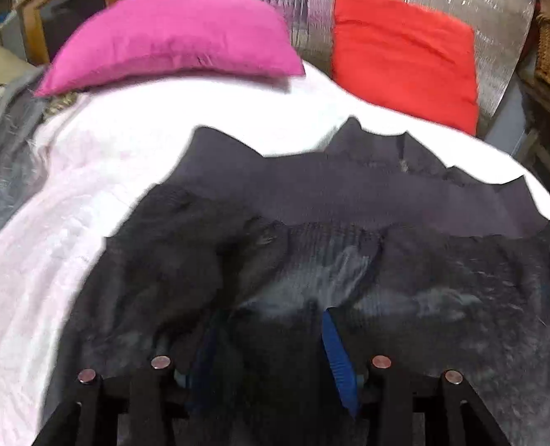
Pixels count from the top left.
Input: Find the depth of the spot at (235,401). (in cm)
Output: 8.4 cm
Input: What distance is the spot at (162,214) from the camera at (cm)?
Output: 15.3 cm
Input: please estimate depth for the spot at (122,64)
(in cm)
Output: 20.3 cm
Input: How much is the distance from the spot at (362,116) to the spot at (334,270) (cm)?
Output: 30.3 cm
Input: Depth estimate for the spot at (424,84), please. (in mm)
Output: 406 mm
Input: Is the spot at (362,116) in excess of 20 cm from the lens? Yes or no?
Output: Yes
